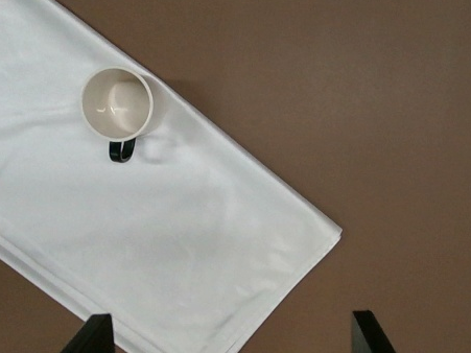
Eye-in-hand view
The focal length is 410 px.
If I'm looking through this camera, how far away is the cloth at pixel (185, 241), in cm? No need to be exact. 61
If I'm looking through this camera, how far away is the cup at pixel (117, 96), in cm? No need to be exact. 59
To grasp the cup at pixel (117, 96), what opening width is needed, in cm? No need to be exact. 10
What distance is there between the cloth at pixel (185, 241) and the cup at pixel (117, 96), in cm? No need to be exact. 24
